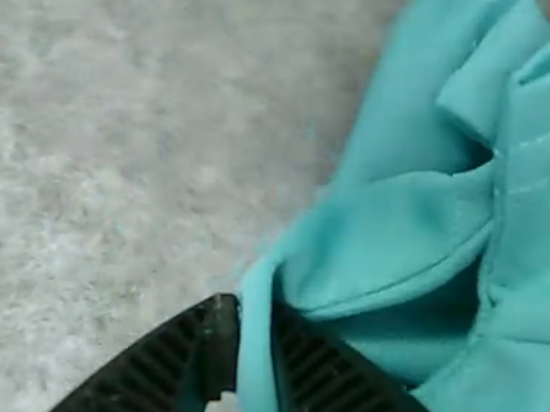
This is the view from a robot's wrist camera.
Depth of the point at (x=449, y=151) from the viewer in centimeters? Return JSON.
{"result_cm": 13.5}
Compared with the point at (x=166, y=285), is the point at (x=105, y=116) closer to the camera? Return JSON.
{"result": true}
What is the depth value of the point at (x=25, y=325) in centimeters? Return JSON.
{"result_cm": 17.2}
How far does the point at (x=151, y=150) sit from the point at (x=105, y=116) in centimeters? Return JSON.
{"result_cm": 1.2}
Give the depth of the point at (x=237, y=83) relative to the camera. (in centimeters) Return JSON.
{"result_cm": 14.1}
